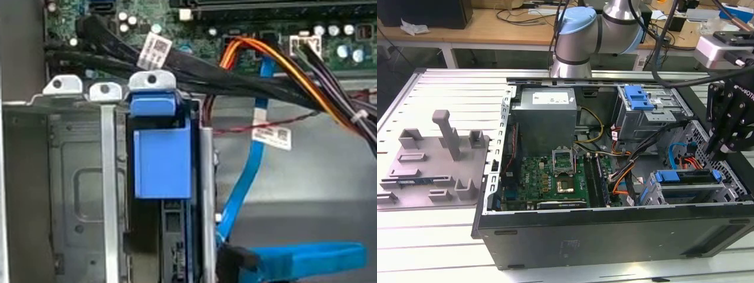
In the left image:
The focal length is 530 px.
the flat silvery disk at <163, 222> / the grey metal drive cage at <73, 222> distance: 17 centimetres.
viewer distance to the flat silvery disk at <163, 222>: 20 centimetres.
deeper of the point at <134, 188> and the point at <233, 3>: The point at <233, 3>.
